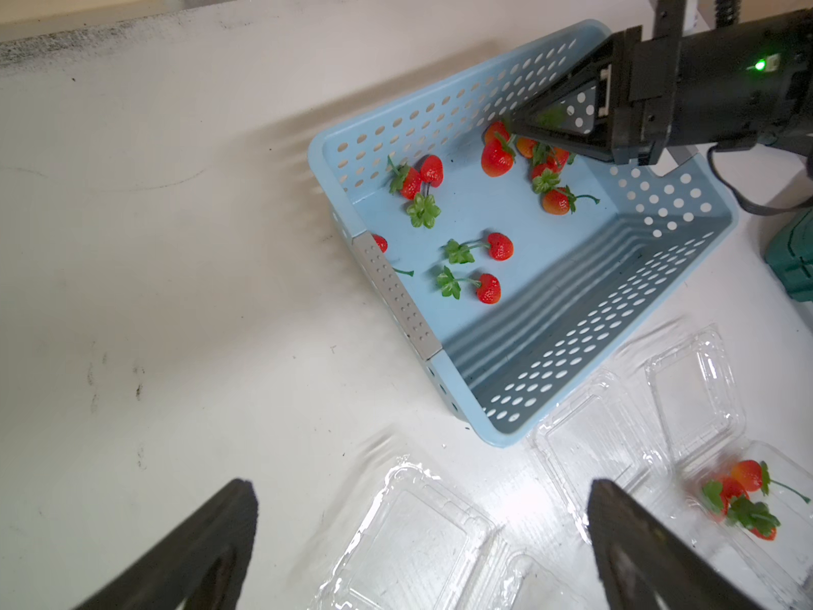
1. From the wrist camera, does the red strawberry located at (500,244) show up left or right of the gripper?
Right
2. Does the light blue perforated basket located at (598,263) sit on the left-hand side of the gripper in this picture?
No
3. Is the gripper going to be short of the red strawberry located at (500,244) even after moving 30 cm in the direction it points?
No
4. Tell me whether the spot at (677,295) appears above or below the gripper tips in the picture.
Above
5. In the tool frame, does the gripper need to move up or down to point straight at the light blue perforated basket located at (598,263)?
Down
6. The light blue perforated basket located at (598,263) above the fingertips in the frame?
Yes
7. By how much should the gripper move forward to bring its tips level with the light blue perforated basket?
25.7 cm
